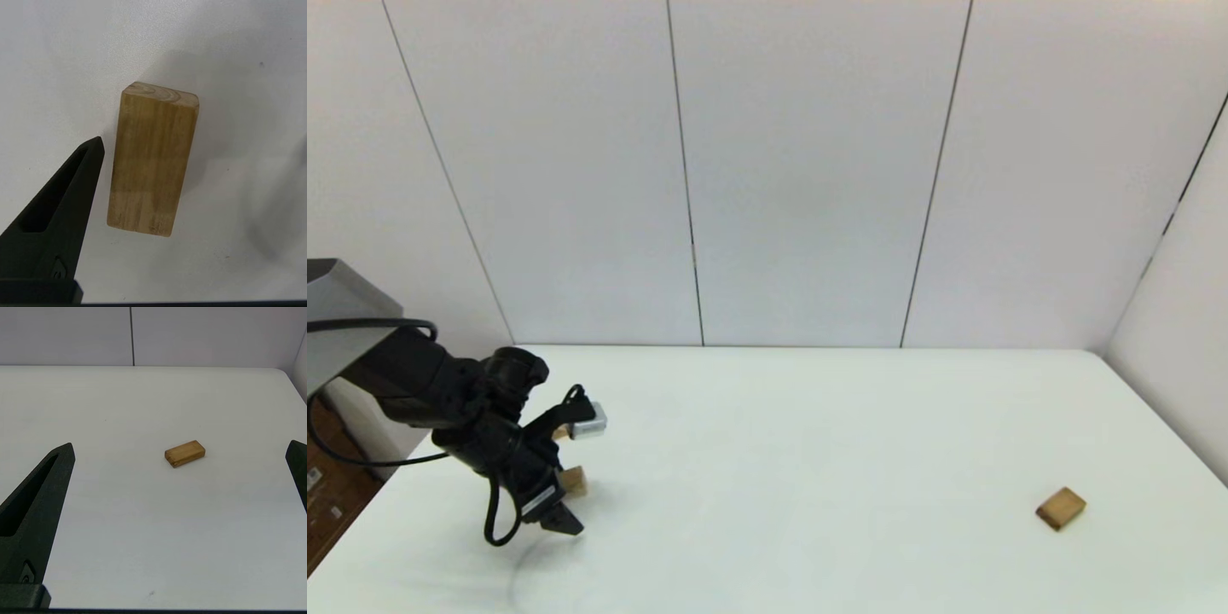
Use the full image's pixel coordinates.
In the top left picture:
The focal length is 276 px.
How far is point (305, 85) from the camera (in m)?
0.12
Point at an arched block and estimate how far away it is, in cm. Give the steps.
Location: (153, 160)
Edge pixels: (115, 152), (186, 166)
Size in the image = sqrt((186 - 115)^2 + (166 - 152)^2) = 72 px
True size ≈ 2.8 cm
Depth = focal length * true size / size in the image = 276 * 2.8 / 72 = 10.7 cm
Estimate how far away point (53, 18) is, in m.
0.12
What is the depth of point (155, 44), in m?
0.12
